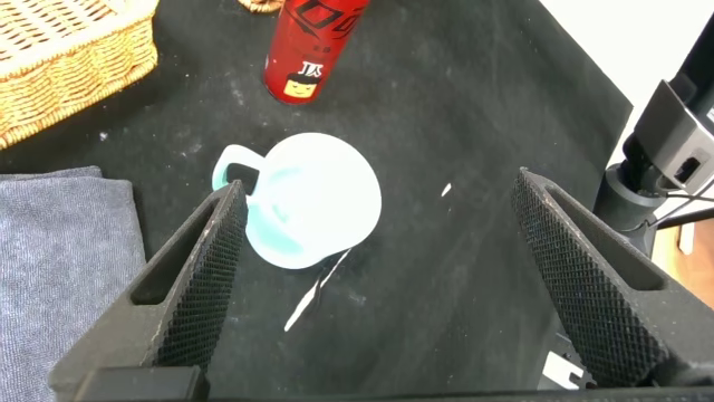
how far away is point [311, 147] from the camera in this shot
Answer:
228 millimetres
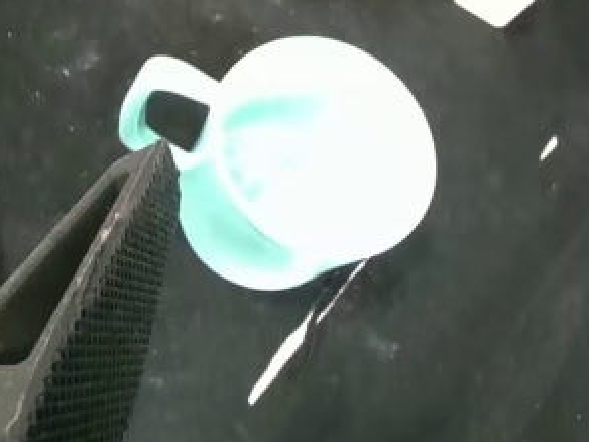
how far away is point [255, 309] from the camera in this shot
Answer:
290 millimetres
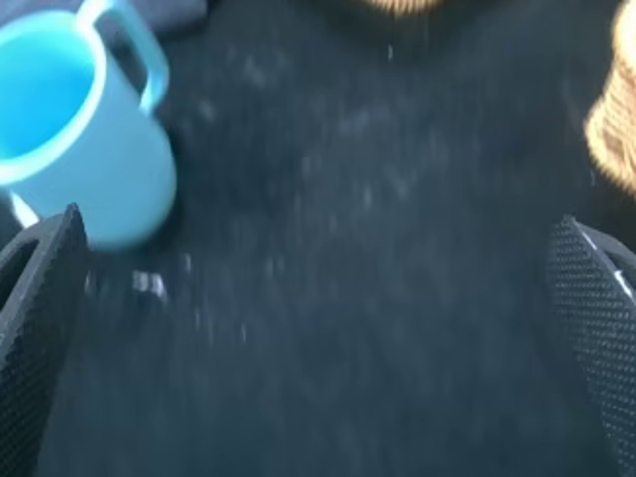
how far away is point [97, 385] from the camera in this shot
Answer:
304 millimetres
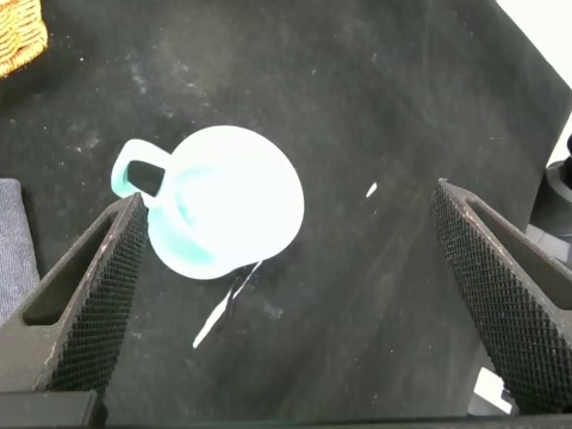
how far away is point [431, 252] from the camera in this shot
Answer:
404 millimetres
